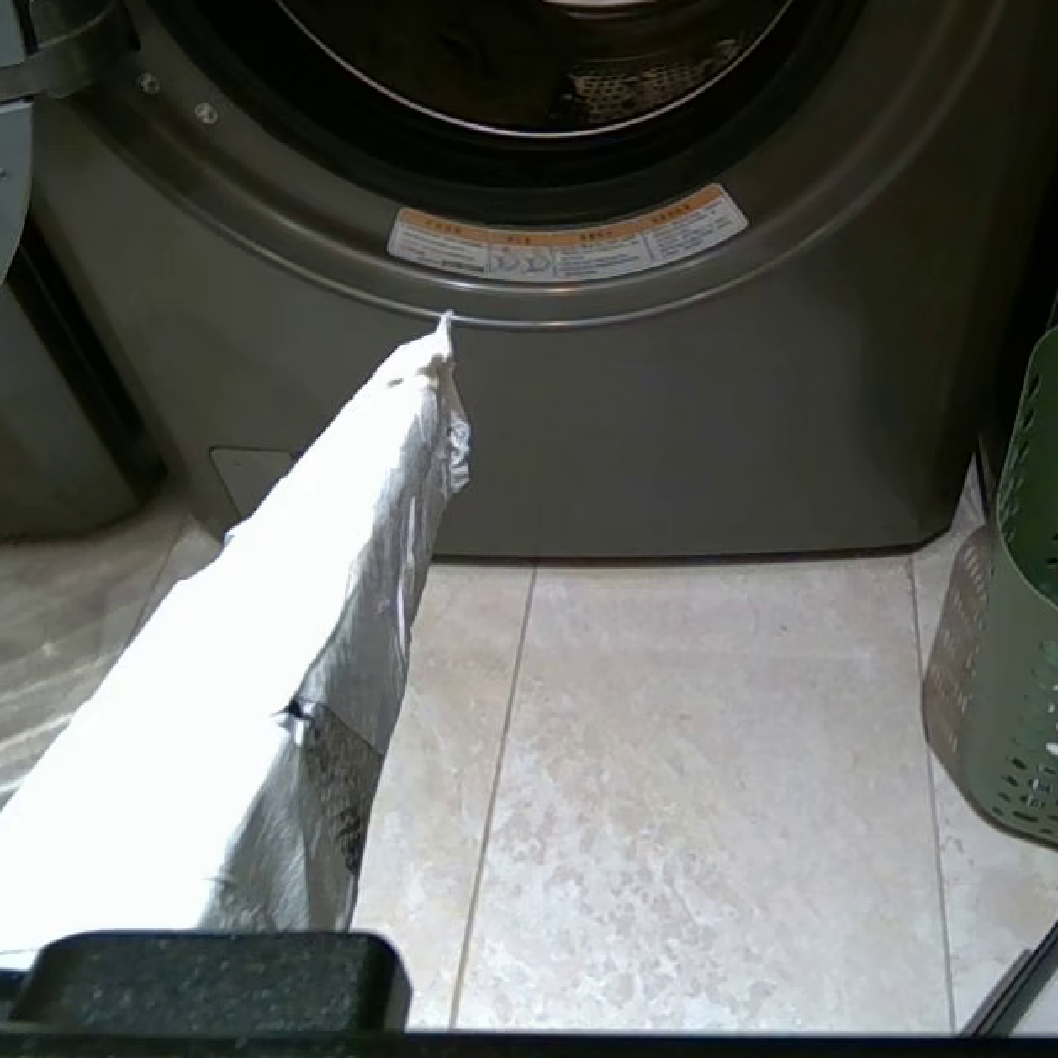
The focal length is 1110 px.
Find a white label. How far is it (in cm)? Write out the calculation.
Location: (547, 256)
Edge pixels: (389, 253), (748, 224)
Span in the image = √((748 - 389)² + (253 - 224)²) = 360 px
Real span ≈ 24.7 cm
Distance = focal length × real span / span in the image = 1110 × 24.7 / 360 = 76.2 cm
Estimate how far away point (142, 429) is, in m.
0.992
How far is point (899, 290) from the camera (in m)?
0.755
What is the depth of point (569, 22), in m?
1.100
